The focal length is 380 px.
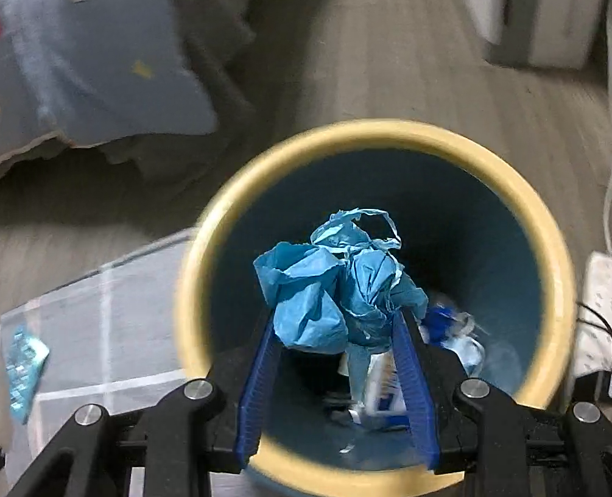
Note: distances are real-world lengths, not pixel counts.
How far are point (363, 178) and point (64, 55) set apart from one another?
0.415 meters

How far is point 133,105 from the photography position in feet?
1.414

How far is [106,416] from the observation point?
6.9 centimetres

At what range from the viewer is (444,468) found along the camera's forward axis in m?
0.063

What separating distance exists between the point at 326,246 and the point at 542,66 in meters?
0.750

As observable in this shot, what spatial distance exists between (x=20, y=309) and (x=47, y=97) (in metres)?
0.291

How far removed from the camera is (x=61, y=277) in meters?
0.657

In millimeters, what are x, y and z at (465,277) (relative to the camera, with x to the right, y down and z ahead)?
(157, 30, 346)

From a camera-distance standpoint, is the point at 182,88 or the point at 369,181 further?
the point at 182,88

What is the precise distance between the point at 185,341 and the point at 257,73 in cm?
68.3

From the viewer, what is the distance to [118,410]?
262 millimetres

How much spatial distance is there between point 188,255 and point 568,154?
58.6 centimetres

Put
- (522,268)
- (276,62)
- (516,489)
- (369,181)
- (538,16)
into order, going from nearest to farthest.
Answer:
(516,489) < (522,268) < (369,181) < (538,16) < (276,62)

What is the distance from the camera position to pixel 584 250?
427 mm

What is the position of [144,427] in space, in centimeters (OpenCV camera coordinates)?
(-3.7, 4.0, 7.2)

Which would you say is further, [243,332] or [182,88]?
[182,88]

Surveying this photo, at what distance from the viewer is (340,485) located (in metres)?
0.174

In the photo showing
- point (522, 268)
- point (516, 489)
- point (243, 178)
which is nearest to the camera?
point (516, 489)

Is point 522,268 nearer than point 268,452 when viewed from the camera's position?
No

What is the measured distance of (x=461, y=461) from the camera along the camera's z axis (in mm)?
62

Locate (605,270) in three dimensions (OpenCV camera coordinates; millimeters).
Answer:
(397, 36, 382)

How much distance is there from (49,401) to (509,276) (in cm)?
43.2

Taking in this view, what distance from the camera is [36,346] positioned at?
0.306 m
